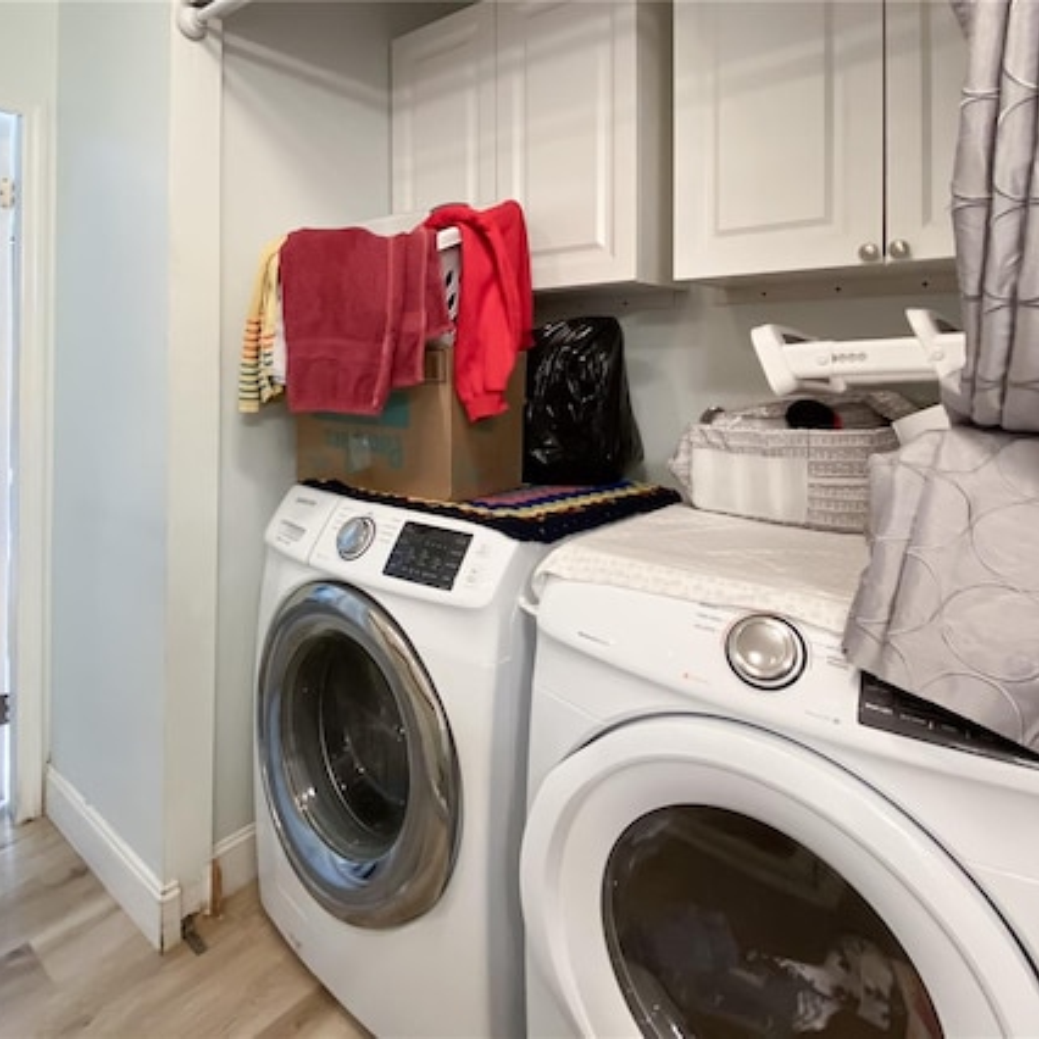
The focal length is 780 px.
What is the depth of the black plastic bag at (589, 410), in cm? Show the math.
Edges: (584, 315), (584, 485)
Real span ≈ 37.4 cm
Apparent span = 485 - 315 = 170 px
Depth = focal length · real span / apparent span = 780 · 37.4 / 170 = 171.6 cm
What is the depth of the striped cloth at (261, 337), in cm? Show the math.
Edges: (263, 254), (262, 408)
Real span ≈ 32.8 cm
Apparent span = √((263 - 262)² + (408 - 254)²) = 154 px
Depth = focal length · real span / apparent span = 780 · 32.8 / 154 = 166.1 cm
